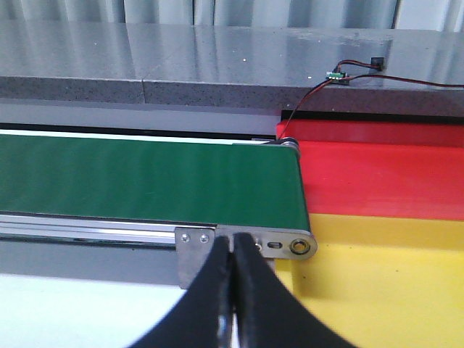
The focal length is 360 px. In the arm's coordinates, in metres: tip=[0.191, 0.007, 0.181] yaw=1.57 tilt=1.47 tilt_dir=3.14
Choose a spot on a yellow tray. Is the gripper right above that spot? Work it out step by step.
Yellow tray: at (382, 280)
Spot straight below the gripper: below the picture
Error right in the picture ≈ 0.132 m
Error up in the picture ≈ 0.155 m
Picture right, in the arm's axes = (cos(yaw), sin(yaw)) = (cos(1.57), sin(1.57)) = (0.001, 1.000)
Picture up, in the arm's axes = (-sin(yaw), cos(yaw)) = (-1.000, 0.001)
Move = error right × picture right + error up × picture up = 0.132 × (0.001, 1.000) + 0.155 × (-1.000, 0.001) = (-0.155, 0.132) m
New position = tip + move = (0.191, 0.007) + (-0.155, 0.132) = (0.036, 0.139) m
Distance to move = √((-0.155)² + 0.132²) = 0.204 m
Lined up (within 0.02 m)? 0.204 ≥ 0.02, so no
